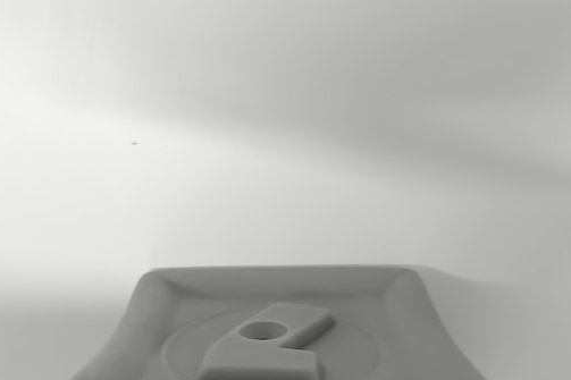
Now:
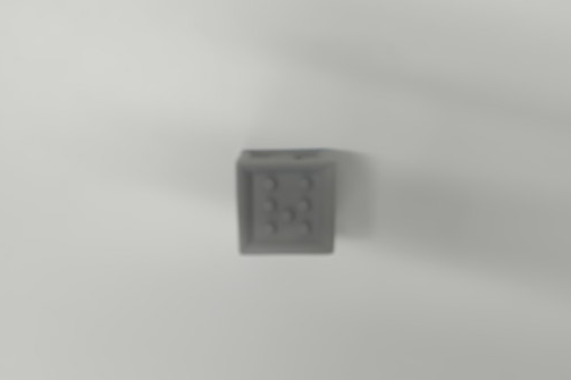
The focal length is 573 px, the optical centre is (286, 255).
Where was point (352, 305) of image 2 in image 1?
out of view
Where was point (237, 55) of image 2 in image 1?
out of view
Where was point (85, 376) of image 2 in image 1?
out of view
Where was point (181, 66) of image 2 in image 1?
out of view
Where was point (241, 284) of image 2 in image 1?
out of view
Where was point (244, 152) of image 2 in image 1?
[151, 277]
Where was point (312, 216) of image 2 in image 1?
out of view
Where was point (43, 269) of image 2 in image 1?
out of view
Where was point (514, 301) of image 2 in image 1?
out of view
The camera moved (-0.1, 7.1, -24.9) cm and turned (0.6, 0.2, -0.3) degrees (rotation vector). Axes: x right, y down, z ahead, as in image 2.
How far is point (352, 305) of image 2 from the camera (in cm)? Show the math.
Same point in image 1: out of view, so can't triangulate
Depth by eye ≈ 39.1 cm
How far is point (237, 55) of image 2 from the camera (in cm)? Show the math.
Same point in image 1: out of view, so can't triangulate
Depth by eye ≈ 34.8 cm
